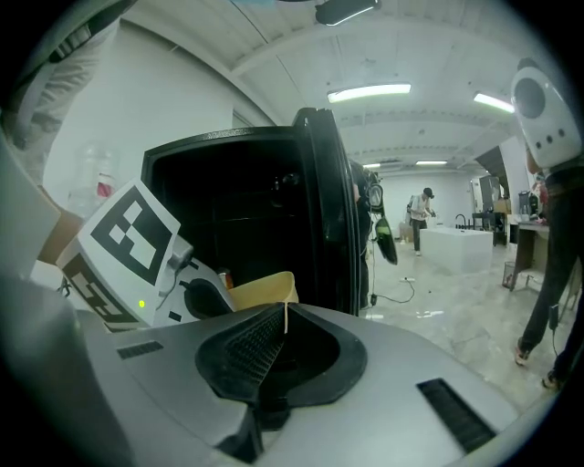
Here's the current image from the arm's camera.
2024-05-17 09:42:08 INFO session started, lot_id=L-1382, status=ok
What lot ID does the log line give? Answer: The lot ID in the log line is L-1382.
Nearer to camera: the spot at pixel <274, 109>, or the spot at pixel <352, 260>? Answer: The spot at pixel <352, 260>
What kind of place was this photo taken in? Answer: It was taken indoors, in a large white room with a shiny floor and people working in it.
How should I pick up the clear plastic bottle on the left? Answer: Grip it gently, without squeezing.
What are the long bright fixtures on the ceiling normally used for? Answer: They are normally used to light up the room.
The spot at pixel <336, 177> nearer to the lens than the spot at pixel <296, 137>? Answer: Yes
